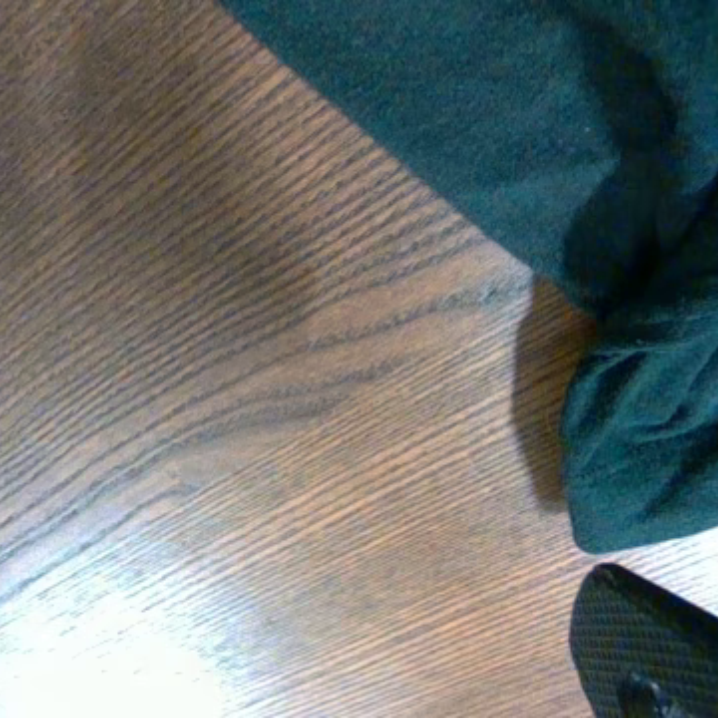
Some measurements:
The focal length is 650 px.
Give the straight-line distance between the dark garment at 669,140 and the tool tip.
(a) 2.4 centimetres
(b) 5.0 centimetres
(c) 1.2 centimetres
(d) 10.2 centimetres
d
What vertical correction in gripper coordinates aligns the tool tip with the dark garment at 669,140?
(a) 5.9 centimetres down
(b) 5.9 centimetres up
b
